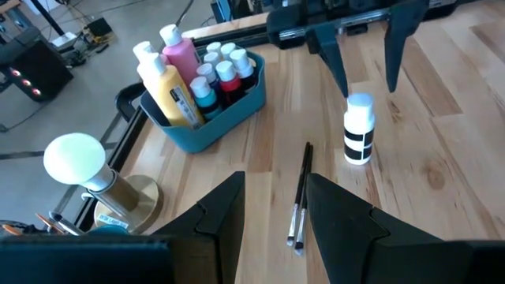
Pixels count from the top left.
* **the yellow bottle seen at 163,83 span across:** 4.8 cm
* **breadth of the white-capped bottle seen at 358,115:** 3.2 cm
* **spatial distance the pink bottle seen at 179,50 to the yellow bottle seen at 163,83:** 7.4 cm
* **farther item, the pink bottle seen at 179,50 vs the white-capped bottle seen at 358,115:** the pink bottle
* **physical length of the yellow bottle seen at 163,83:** 11.4 cm
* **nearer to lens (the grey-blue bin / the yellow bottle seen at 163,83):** the yellow bottle
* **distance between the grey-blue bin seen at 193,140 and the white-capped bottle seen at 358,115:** 24.2 cm
